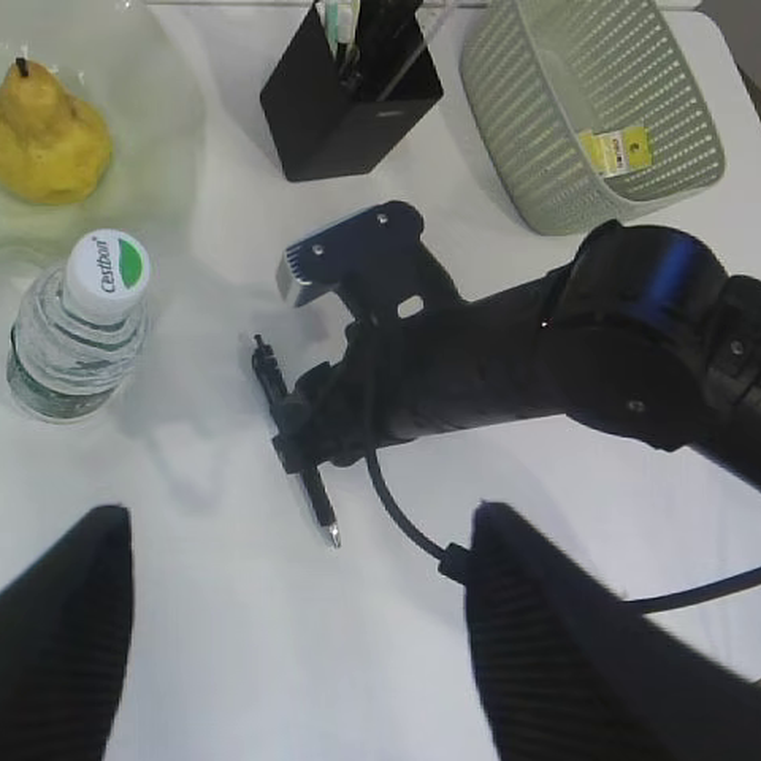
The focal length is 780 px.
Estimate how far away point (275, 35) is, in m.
0.605
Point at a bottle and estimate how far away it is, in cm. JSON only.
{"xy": [81, 325], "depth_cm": 32.9}
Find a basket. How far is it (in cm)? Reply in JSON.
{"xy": [612, 75], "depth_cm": 68.7}
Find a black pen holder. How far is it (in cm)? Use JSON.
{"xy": [330, 133], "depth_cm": 51.1}
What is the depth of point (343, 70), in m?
0.529
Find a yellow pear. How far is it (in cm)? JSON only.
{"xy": [42, 138], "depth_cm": 43.6}
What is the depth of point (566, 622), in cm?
8.6
